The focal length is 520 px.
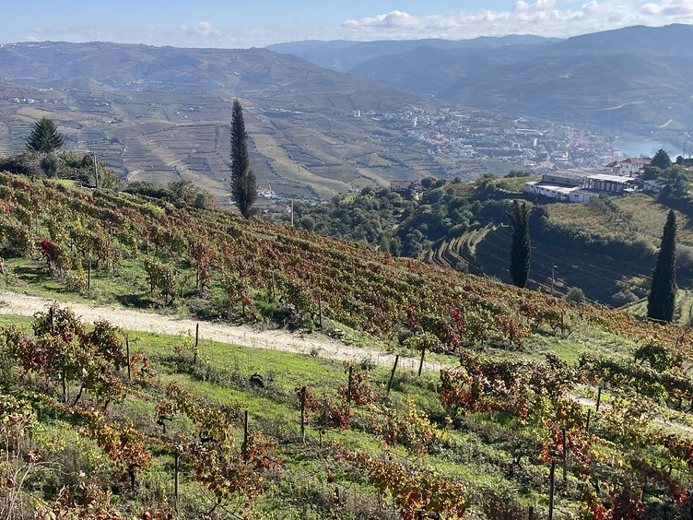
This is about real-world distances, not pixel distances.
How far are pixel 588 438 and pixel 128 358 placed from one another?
37.7ft

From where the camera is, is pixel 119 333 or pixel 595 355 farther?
pixel 595 355

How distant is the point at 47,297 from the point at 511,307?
22616 millimetres

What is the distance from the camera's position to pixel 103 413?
1063 centimetres

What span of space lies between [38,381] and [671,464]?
1441cm

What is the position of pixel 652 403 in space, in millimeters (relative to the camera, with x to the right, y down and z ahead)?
(9261, 4347, 16468)

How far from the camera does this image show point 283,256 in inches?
1204

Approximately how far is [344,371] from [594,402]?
8138 mm

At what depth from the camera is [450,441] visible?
13.0 m

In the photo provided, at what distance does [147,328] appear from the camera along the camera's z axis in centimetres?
1815

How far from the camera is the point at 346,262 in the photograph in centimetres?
3299

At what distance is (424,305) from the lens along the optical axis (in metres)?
25.6

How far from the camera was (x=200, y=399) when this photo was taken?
1304 centimetres

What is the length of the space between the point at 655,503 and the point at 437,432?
14.7ft

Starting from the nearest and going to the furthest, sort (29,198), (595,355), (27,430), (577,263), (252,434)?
1. (27,430)
2. (252,434)
3. (595,355)
4. (29,198)
5. (577,263)

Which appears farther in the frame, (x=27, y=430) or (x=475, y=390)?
(x=475, y=390)

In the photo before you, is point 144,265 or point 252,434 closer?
point 252,434

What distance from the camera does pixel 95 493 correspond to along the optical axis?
278 inches

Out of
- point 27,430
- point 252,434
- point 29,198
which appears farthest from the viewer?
point 29,198

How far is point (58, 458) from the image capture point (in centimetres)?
879

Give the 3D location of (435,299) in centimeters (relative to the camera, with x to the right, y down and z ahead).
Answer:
(453, 202, 2710)

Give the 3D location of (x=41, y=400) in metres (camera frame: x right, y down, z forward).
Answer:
(-6.69, 3.08, 10.92)

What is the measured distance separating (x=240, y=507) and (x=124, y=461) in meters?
2.17
